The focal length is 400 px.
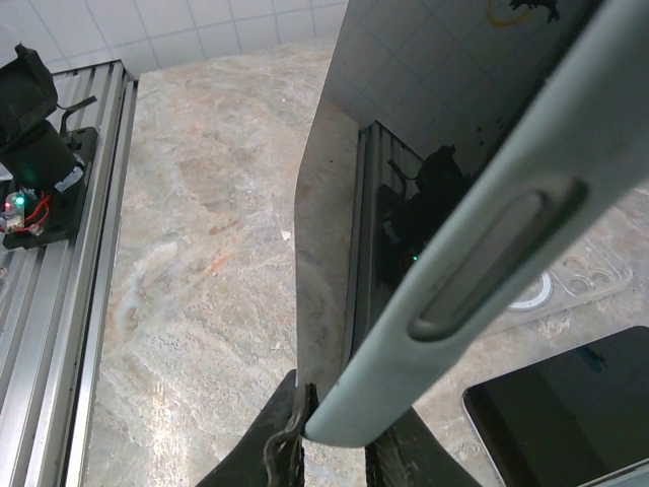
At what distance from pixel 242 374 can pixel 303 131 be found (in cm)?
30.1

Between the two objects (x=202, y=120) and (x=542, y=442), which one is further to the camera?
(x=202, y=120)

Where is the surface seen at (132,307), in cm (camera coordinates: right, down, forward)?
(-16.7, 5.4, 33.5)

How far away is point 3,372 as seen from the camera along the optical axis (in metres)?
0.31

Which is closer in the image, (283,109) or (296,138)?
(296,138)

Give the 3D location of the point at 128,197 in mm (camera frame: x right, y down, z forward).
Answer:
(-219, -51, 431)

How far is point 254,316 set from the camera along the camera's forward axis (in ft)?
1.05

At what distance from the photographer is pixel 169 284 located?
0.35 m

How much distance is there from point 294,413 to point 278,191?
1.171ft

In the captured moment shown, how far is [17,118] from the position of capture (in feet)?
1.19

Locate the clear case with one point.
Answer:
[583, 283]

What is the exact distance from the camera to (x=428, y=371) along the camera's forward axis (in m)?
0.06

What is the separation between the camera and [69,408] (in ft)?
0.93

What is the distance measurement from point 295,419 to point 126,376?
0.909 feet

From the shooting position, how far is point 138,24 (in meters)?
0.63

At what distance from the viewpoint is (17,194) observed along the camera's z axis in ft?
1.33

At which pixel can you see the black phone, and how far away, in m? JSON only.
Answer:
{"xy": [568, 406], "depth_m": 0.245}

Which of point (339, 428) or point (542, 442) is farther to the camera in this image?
point (542, 442)

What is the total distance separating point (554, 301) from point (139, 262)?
357mm
